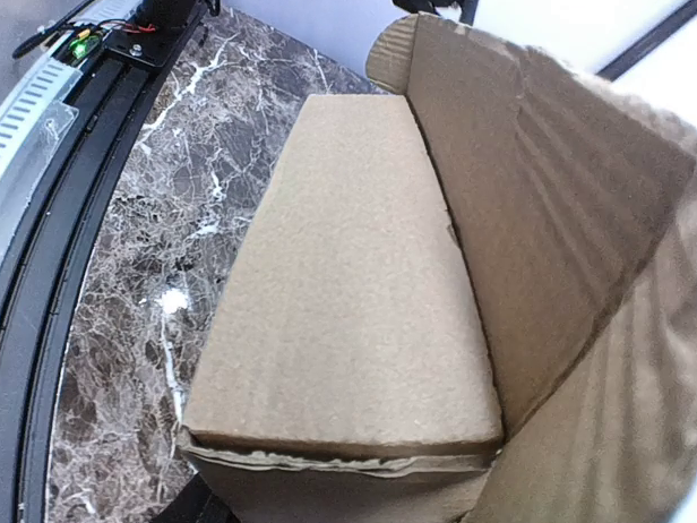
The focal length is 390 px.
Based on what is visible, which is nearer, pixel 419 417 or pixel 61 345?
pixel 419 417

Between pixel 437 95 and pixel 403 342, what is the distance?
90mm

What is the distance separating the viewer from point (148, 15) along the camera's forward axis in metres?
0.340

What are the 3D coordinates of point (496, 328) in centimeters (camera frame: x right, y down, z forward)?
(2.4, 1.1, 6.0)

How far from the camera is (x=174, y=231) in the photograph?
10.90 inches

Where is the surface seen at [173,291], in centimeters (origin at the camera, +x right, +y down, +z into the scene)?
(-12.3, 2.1, 25.4)

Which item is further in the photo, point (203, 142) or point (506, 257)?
point (203, 142)

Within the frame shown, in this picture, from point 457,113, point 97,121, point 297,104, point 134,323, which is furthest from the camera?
point 297,104

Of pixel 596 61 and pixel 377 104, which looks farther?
pixel 596 61

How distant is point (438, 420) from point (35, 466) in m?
0.226

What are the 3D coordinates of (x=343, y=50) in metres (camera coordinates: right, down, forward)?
(-0.008, -0.367, 0.607)

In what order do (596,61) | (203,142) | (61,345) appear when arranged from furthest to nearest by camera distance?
(596,61) > (203,142) > (61,345)

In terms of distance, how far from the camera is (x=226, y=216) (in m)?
0.316

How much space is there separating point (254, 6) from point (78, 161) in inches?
17.35

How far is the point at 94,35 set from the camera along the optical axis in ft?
0.995

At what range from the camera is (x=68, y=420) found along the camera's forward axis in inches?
6.69

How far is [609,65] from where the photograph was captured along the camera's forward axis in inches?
26.31

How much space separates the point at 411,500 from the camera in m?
0.055

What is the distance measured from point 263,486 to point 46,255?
0.794ft

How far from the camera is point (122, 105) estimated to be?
11.57 inches

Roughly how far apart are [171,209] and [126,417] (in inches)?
6.36

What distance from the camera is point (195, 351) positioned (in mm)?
244

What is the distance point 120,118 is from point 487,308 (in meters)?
0.345
